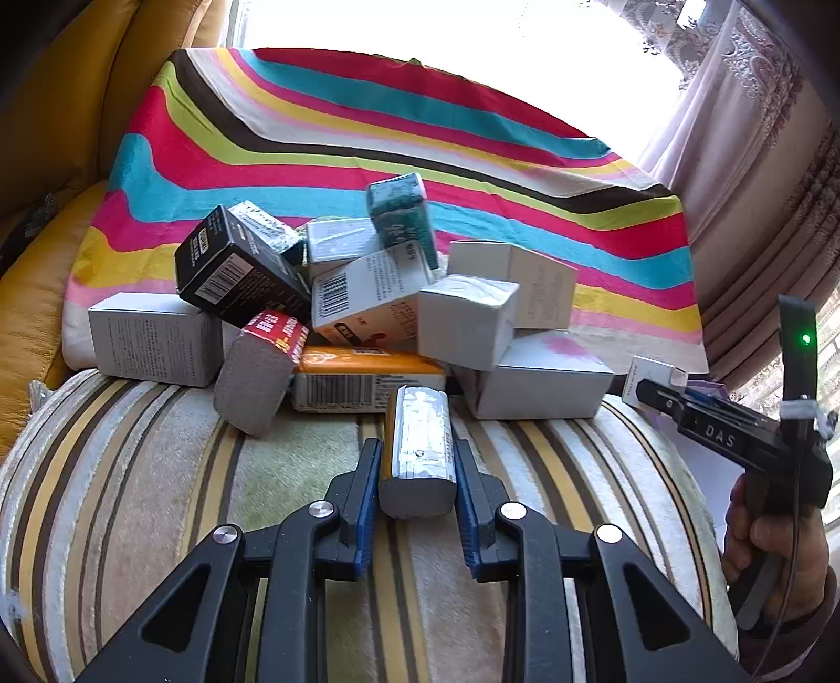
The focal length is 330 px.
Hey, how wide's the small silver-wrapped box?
Looks like 2.3 cm.
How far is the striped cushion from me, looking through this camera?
Somewhere near 9.3 cm.
